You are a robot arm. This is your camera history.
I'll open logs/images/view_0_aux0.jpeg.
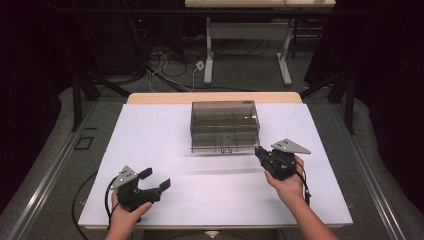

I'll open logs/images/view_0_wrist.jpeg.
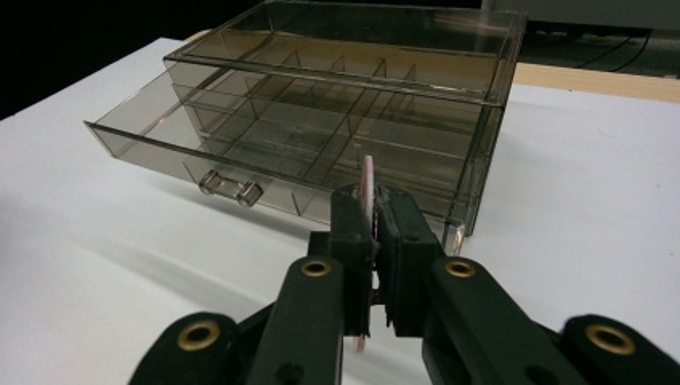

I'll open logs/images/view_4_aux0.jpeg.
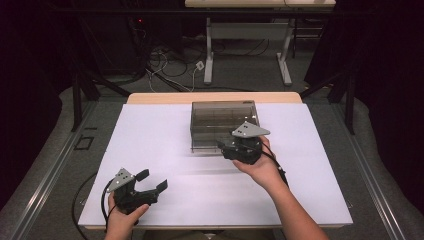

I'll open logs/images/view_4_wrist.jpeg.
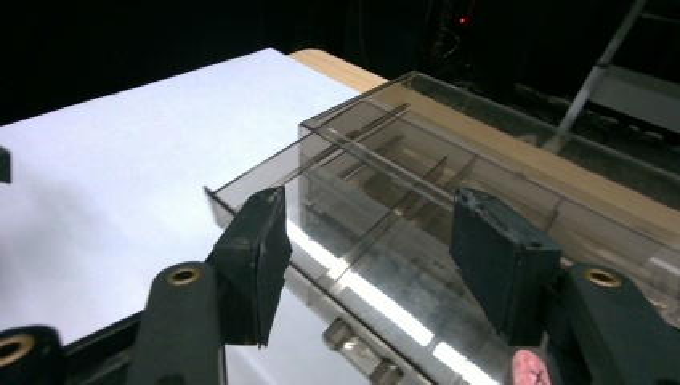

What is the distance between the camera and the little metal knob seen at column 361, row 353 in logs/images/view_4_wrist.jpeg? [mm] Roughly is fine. 140 millimetres
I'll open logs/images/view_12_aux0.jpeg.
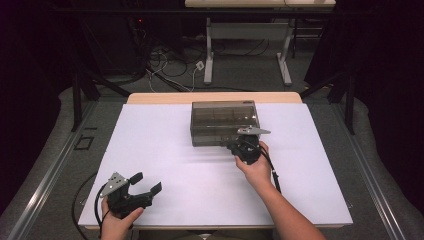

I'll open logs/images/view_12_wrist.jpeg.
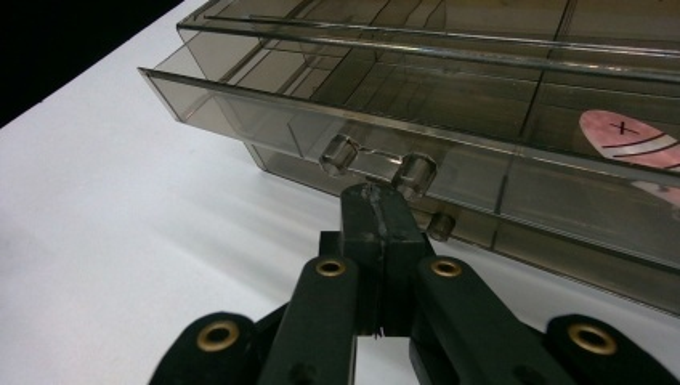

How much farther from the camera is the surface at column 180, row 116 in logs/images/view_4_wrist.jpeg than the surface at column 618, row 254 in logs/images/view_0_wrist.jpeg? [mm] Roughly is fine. 184 millimetres
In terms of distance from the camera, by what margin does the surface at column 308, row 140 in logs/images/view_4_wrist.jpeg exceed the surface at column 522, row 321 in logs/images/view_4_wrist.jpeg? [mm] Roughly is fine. 151 millimetres
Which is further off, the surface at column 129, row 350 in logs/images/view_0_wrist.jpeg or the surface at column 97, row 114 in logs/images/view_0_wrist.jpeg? the surface at column 97, row 114 in logs/images/view_0_wrist.jpeg
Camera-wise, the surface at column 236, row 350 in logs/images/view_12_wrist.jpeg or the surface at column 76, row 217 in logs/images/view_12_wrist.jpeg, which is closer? the surface at column 236, row 350 in logs/images/view_12_wrist.jpeg
